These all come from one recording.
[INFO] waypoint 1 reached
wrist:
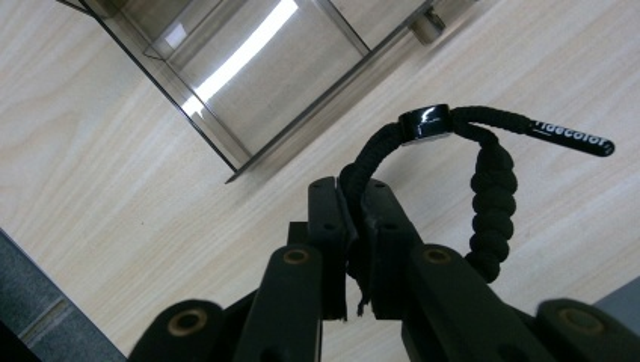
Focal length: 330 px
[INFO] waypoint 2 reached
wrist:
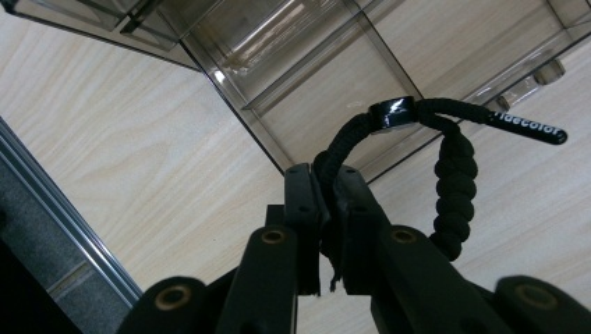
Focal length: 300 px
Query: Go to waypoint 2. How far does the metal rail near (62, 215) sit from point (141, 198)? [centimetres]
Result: roughly 97.9 cm
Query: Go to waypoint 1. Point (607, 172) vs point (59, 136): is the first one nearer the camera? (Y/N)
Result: Y
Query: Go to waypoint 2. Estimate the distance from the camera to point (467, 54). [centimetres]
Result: roughly 15.1 cm
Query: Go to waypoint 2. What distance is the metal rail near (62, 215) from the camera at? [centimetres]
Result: roughly 93.3 cm
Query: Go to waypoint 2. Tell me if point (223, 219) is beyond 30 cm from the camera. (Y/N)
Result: N
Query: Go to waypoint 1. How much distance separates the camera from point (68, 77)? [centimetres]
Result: roughly 16.6 cm
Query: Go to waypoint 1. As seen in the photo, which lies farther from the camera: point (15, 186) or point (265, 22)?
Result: point (15, 186)
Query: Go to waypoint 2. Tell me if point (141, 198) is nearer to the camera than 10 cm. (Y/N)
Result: N
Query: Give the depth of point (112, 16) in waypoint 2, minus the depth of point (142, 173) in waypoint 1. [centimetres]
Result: -7.6 cm
